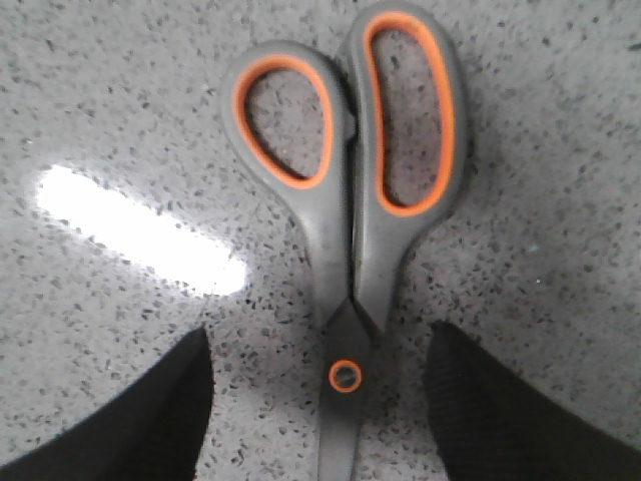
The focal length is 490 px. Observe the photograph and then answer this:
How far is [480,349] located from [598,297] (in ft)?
0.277

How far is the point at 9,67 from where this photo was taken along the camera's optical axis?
0.156m

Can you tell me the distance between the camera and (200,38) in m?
0.156

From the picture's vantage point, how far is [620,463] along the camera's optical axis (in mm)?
62

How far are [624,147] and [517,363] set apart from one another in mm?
77

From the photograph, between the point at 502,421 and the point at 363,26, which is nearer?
the point at 502,421

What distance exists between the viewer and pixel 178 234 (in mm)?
159

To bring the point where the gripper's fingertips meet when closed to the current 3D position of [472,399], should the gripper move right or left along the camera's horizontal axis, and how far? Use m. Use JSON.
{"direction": "right", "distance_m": 0.026}

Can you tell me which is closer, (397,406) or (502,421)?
(502,421)

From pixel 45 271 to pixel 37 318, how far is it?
1.6 cm

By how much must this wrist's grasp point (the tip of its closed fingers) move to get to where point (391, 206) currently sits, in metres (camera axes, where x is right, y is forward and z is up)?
(0.020, 0.034, 0.039)

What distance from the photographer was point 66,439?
0.072 metres

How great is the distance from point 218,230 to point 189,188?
0.016 m

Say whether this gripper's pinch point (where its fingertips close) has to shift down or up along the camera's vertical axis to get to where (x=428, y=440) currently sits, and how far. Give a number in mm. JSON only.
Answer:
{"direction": "down", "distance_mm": 38}

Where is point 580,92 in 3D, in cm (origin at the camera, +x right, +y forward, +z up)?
(8.2, 15.8, 4.4)

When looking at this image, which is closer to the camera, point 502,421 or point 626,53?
point 502,421

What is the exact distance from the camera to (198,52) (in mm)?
157

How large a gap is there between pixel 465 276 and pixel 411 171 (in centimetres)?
3.9

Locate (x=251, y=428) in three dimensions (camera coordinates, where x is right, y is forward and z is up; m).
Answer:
(-0.024, 0.163, -0.066)

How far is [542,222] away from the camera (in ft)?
0.525

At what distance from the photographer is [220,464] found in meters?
0.164

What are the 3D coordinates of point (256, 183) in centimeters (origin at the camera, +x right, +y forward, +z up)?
(-2.2, 16.0, 1.5)

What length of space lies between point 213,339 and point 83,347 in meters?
0.042

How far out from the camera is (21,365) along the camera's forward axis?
0.531ft

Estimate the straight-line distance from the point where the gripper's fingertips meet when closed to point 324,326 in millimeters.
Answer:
36
